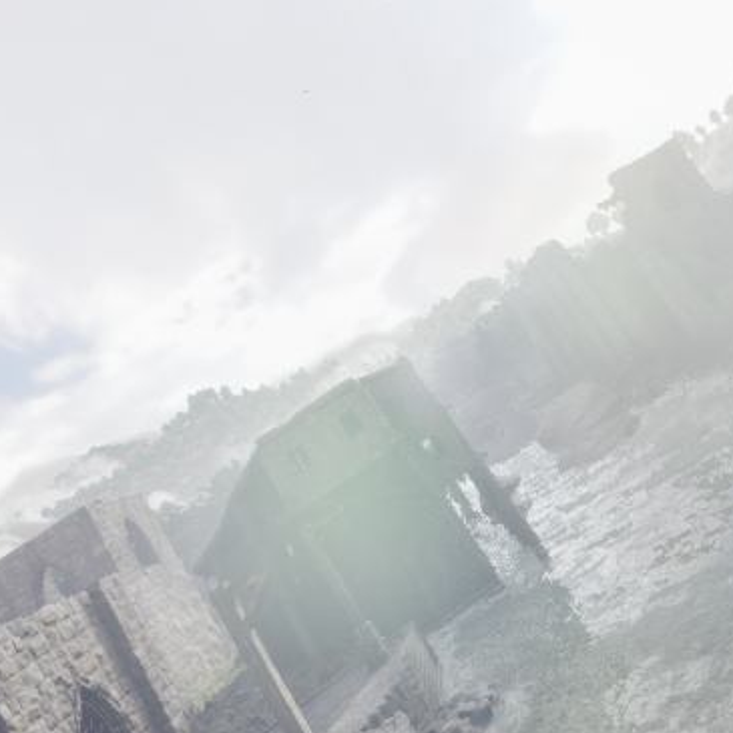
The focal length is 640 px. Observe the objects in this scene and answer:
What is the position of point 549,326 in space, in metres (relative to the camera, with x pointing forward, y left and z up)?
(68.45, -20.32, 4.49)

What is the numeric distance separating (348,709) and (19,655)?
8.58m

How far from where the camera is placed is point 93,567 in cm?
3623

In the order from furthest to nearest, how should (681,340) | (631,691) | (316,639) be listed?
1. (681,340)
2. (316,639)
3. (631,691)

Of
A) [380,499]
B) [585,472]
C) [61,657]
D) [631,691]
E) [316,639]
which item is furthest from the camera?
[585,472]

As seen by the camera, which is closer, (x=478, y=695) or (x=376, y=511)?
(x=478, y=695)

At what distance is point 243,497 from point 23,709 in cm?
1544

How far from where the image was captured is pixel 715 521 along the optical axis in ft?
63.2

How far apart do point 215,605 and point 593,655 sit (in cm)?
995

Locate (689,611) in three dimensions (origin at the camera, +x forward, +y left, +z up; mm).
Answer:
(15475, -7951, -5939)

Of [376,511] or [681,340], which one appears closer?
[376,511]

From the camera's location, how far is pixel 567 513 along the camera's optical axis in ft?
104

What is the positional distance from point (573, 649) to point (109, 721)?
38.0 feet

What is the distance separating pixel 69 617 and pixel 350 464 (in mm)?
10627

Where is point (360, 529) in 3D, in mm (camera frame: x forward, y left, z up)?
(27896, -18, -6502)

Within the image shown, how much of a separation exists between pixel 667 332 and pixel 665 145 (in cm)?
1450

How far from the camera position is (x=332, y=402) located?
87.3ft

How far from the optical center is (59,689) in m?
16.5

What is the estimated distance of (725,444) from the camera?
82.0 ft

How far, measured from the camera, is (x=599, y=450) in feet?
130

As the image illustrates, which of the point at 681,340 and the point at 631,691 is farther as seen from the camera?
the point at 681,340

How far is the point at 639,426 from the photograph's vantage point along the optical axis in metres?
37.8

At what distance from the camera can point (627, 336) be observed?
4776 cm
